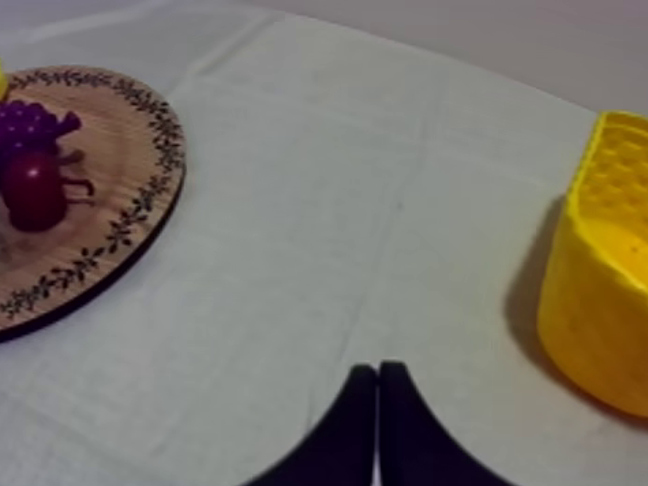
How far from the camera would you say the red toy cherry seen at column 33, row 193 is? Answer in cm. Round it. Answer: 28 cm
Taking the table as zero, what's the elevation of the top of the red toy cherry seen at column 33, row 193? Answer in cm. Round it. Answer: 4 cm
